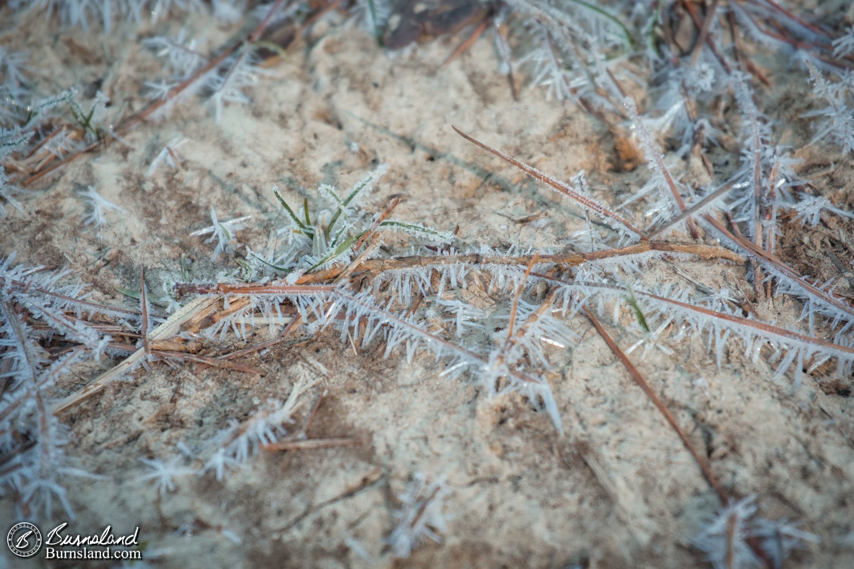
The distance from the camera to the brown pine needle at pixel column 657, row 404 is sixteen centimetres.
The distance from the camera to the clump of frost at pixel column 419, row 515 is fourteen centimetres.
